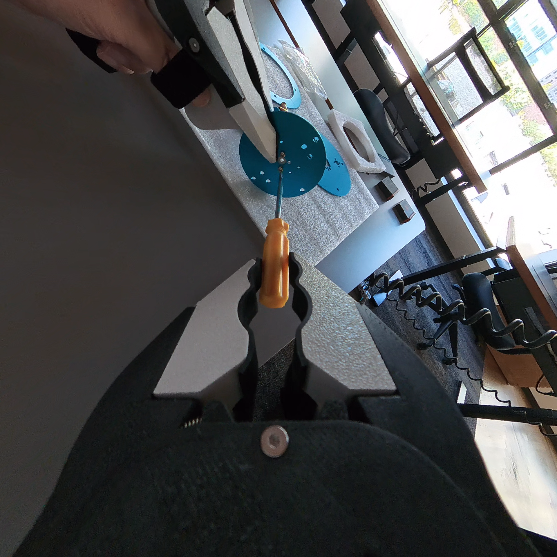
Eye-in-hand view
closest to lens, the spot at (161, 286) or the spot at (400, 321)	The spot at (161, 286).
closest to lens, the spot at (483, 282) or the spot at (145, 211)	The spot at (145, 211).
closest to lens, the spot at (314, 394) or the spot at (503, 189)	The spot at (314, 394).
camera-to-spot at (352, 324) distance	85 mm.
measured distance the spot at (161, 286) to the spot at (503, 189)	3645 mm.
